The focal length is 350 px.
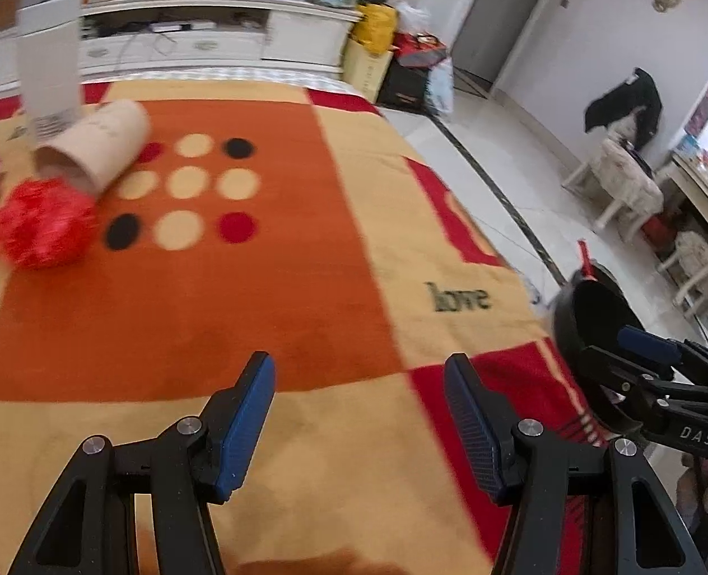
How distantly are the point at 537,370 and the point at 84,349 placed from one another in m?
0.298

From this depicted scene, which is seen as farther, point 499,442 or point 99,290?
point 99,290

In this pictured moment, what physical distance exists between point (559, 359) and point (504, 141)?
2.285 meters

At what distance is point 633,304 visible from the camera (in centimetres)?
138.0

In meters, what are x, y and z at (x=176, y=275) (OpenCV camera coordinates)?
(-0.106, -0.007, 0.186)

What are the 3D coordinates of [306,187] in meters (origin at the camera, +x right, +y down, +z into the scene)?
(-0.039, -0.081, 0.270)

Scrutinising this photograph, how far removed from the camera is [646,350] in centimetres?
19.3

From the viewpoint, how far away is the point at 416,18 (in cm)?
144.8

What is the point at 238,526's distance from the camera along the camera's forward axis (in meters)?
0.121

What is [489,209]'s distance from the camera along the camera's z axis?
137.6 cm

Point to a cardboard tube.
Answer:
[98, 150]

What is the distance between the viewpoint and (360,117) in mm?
386

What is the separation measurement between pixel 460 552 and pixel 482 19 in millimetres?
4319

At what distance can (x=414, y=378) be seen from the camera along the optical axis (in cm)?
19.6

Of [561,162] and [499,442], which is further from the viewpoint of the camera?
[561,162]

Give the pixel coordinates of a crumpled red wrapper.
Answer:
(36, 231)

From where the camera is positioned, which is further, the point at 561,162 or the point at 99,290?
the point at 561,162

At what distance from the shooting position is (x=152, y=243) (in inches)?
7.58

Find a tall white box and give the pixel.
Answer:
(50, 74)

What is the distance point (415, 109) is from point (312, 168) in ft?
5.965
